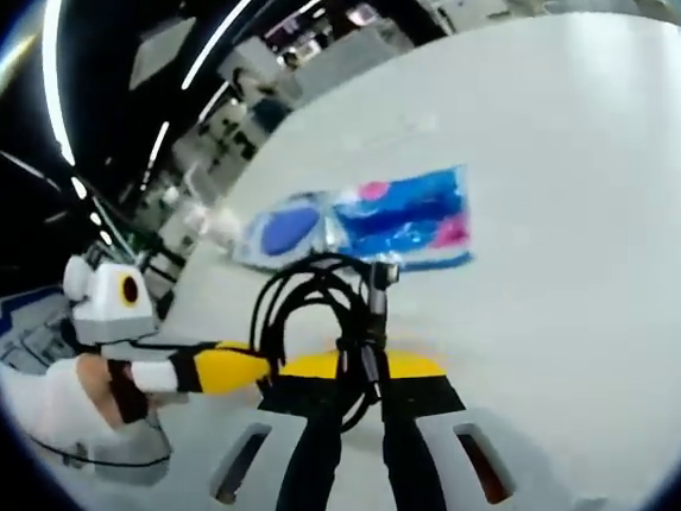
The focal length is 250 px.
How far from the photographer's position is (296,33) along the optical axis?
2.397 metres

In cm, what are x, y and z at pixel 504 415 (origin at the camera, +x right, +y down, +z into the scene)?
(9.1, 9.4, 9.9)

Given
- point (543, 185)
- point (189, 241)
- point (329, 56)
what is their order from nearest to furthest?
point (543, 185), point (329, 56), point (189, 241)

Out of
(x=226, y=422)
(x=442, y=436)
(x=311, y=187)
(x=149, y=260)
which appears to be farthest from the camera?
(x=149, y=260)

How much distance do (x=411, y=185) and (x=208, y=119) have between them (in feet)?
16.141

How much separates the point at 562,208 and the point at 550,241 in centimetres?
3.3

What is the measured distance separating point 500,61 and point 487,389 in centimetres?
49.4

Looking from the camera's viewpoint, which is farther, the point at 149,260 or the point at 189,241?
the point at 189,241

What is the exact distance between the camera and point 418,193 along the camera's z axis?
194 mm

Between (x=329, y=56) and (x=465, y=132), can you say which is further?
(x=329, y=56)

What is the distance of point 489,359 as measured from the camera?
12.4 centimetres

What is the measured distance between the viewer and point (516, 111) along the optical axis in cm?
20.6

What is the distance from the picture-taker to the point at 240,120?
3.757 m

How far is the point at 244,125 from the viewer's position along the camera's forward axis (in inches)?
146.07

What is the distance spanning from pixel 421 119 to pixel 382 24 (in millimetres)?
2897

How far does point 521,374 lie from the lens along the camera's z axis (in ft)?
0.347

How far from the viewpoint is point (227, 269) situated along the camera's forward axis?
17.19 inches

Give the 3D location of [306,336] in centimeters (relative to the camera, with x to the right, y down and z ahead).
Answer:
(-3.3, 7.7, 22.8)

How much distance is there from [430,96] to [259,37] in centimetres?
470.8

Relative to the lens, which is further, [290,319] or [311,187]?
[311,187]

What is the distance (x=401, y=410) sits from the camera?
0.063 meters

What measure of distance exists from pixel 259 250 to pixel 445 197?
274mm

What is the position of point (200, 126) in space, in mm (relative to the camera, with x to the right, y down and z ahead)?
(-2666, -2332, 3711)
